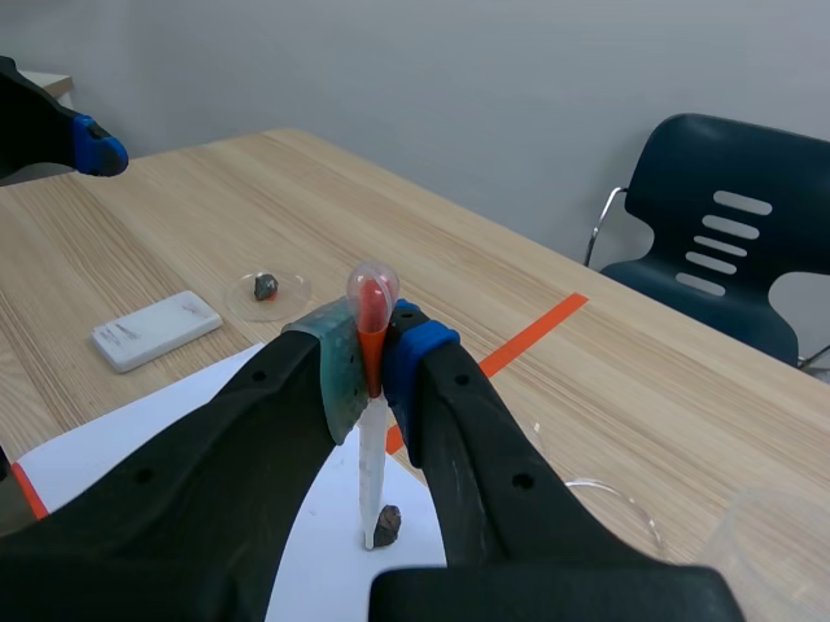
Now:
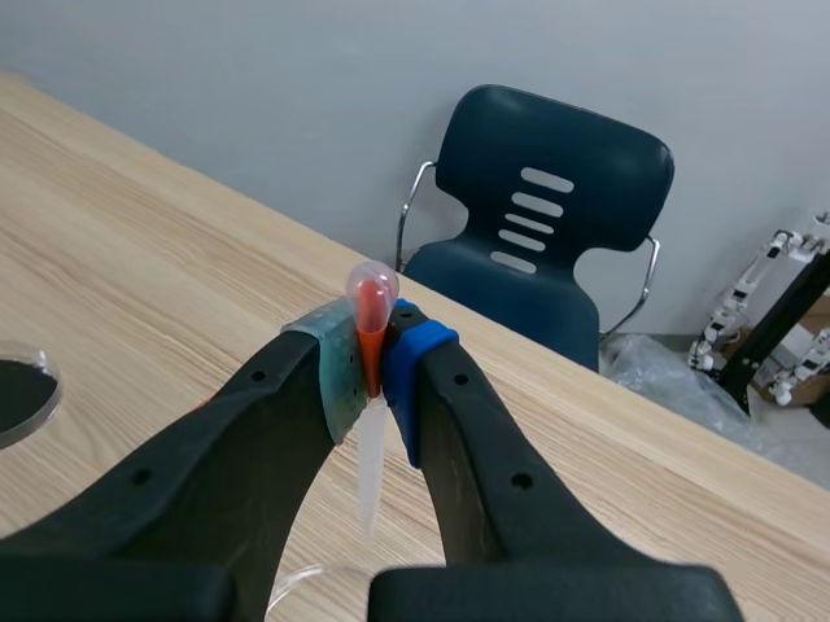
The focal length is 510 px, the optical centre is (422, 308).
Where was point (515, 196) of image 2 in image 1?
[706, 219]
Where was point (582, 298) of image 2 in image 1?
[778, 323]
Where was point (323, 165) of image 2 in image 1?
[518, 192]
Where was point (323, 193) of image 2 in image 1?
[515, 217]
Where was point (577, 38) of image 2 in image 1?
[782, 62]
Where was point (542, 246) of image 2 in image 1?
[733, 269]
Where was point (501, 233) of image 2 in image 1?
[688, 256]
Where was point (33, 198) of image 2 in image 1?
[340, 217]
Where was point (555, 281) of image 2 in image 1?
[747, 304]
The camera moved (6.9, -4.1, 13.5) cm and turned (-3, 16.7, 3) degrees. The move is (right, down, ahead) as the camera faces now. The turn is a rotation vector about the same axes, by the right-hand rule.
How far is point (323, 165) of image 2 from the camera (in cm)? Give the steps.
Same point in image 1: (518, 192)
Lens distortion: small
With the camera's turn undone = (518, 192) rotated by (3, -16.7, -3) degrees = (361, 164)
Parallax in x = 361 - 323 = 38 px
Pixels from centre = 361 - 422 = -61 px
Depth = (focal length * move right - pixels from centre * move ahead) / parallax = (510 * 6.9 - (-61) * 13.5) / 38 = (3519 - (-823.5)) / 38 = 4342.5 / 38 = 114.3 cm
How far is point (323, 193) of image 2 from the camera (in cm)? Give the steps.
Same point in image 1: (515, 217)
Lens distortion: small
With the camera's turn undone = (515, 217) rotated by (3, -16.7, -3) degrees = (360, 189)
Parallax in x = 360 - 323 = 37 px
Pixels from centre = 360 - 422 = -62 px
Depth = (focal length * move right - pixels from centre * move ahead) / parallax = (510 * 6.9 - (-62) * 13.5) / 37 = (3519 - (-837)) / 37 = 4356 / 37 = 117.7 cm
